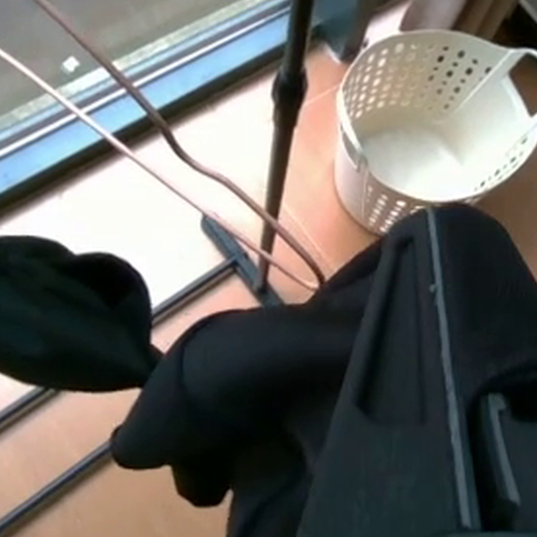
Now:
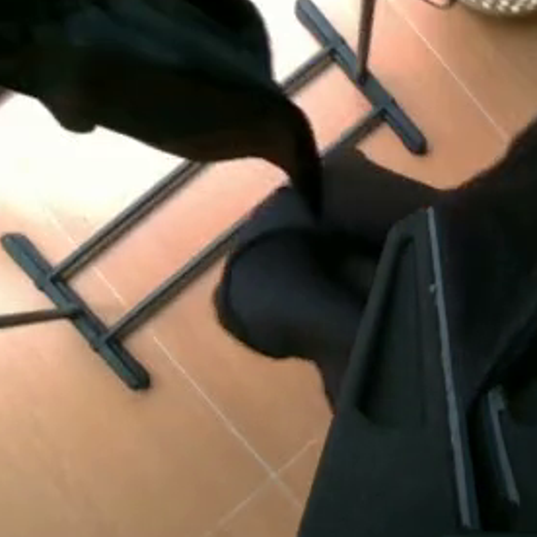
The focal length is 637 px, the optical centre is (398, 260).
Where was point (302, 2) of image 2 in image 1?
[208, 220]
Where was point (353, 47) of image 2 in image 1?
[254, 261]
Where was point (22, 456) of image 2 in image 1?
out of view
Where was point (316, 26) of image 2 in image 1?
[220, 239]
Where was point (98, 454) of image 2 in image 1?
out of view
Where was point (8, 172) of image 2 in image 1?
out of view
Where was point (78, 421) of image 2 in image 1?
out of view
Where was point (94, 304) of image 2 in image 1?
out of view
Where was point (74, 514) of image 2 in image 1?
out of view
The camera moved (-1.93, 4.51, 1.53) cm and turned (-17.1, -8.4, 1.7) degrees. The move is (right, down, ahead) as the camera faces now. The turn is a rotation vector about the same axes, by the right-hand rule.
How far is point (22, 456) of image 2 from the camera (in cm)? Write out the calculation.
Match in image 1: out of view, so can't triangulate
Depth by eye ≈ 121.5 cm
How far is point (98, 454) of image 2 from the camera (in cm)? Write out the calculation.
Match in image 1: out of view, so can't triangulate
Depth by eye ≈ 122.9 cm
